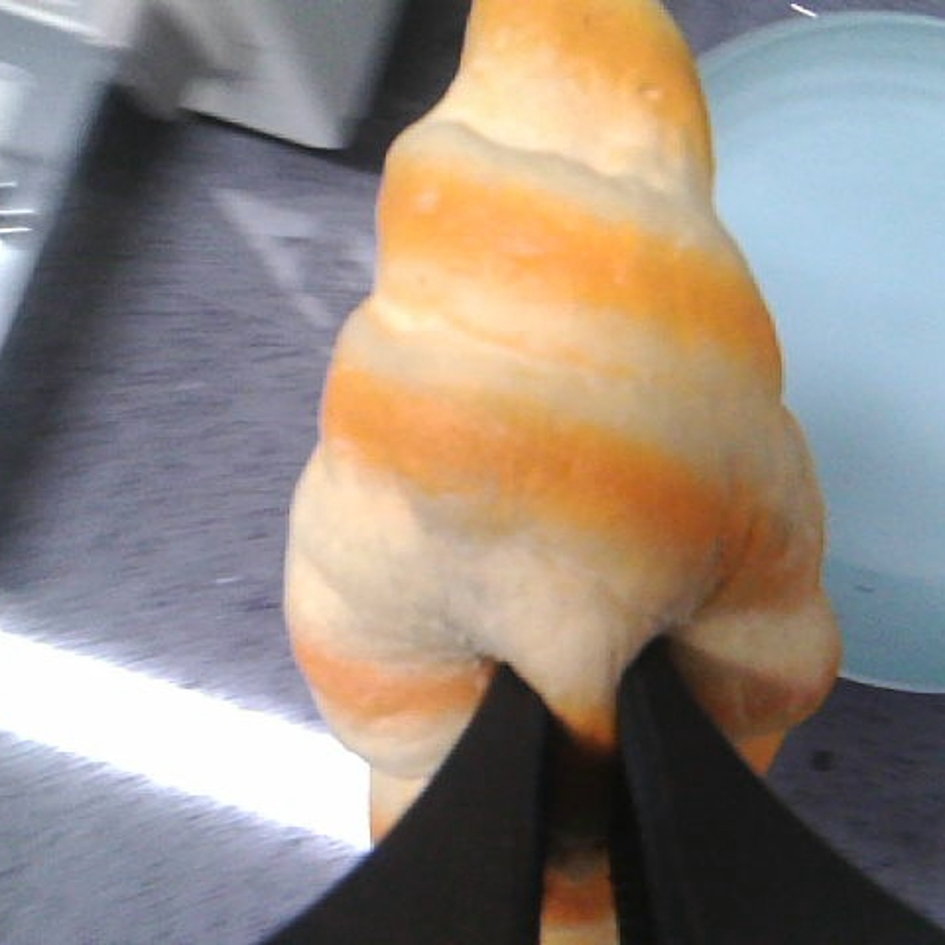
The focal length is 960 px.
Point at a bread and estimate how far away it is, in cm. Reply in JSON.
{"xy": [560, 473], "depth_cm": 11.5}
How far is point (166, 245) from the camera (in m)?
0.310
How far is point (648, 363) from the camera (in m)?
0.121
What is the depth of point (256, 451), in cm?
29.9
